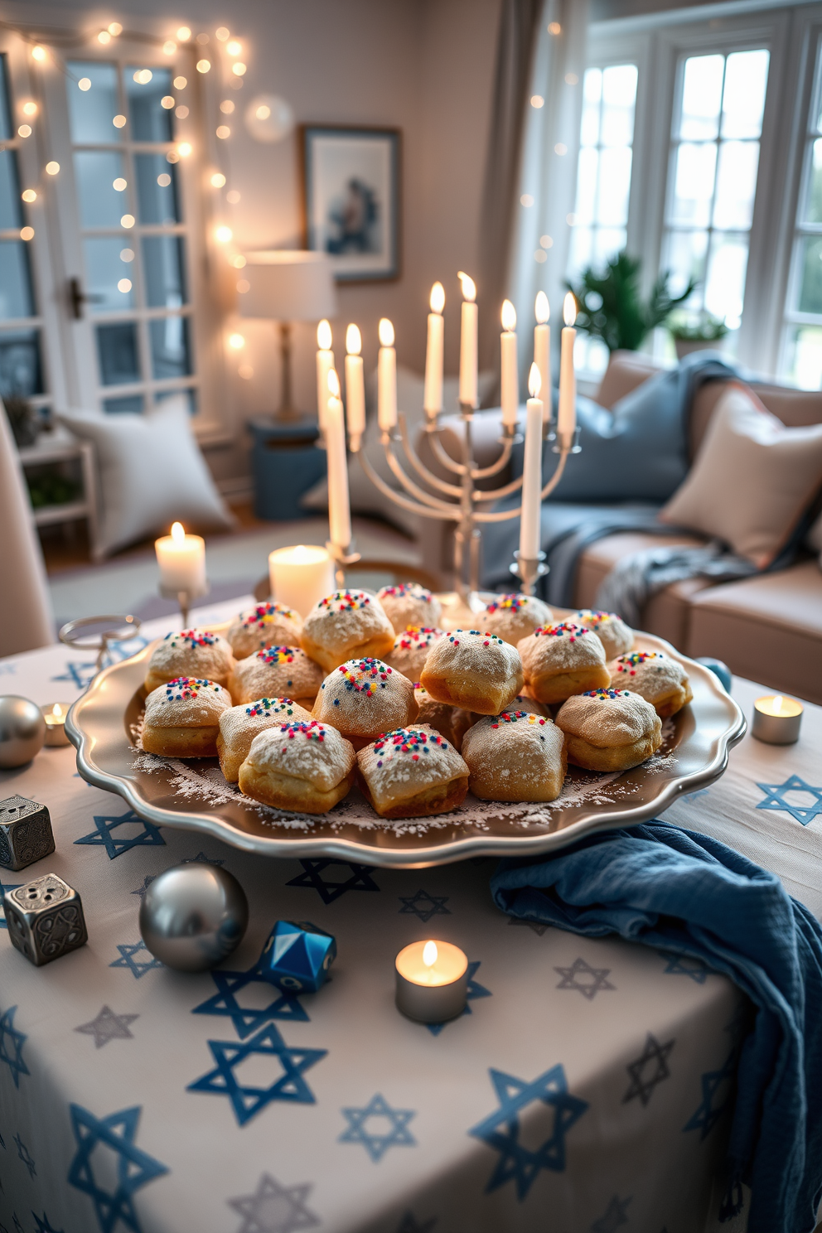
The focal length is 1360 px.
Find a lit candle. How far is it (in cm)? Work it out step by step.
Pixel: (533, 472)
Edges: (530, 558), (535, 364)
Size in pixels = sqrt((535 - 530)**2 + (558 - 364)**2) = 194 px
Real size ~ 20.2 cm
Depth = focal length * real size / size in pixels = 1360 * 20.2 / 194 = 141.6 cm
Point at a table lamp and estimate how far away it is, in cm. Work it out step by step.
Pixel: (287, 301)
Edges: (286, 419), (288, 249)
Size in pixels = sqrt((288 - 286)**2 + (419 - 249)**2) = 170 px
Real size ~ 43.7 cm
Depth = focal length * real size / size in pixels = 1360 * 43.7 / 170 = 349.6 cm
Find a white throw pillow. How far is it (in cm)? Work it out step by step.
Pixel: (149, 472)
Edges: (91, 412), (192, 528)
Size in pixels = sqrt((192 - 91)**2 + (528 - 412)**2) = 154 px
Real size ~ 37.5 cm
Depth = focal length * real size / size in pixels = 1360 * 37.5 / 154 = 331.2 cm
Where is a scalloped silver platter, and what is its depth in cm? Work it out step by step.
Pixel: (411, 836)
Edges: (80, 772), (711, 782)
Size in pixels = sqrt((711 - 80)**2 + (782 - 772)**2) = 631 px
Real size ~ 51.6 cm
Depth = focal length * real size / size in pixels = 1360 * 51.6 / 631 = 111.2 cm
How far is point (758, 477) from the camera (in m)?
2.38
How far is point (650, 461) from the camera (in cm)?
269.8
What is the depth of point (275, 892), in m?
1.13
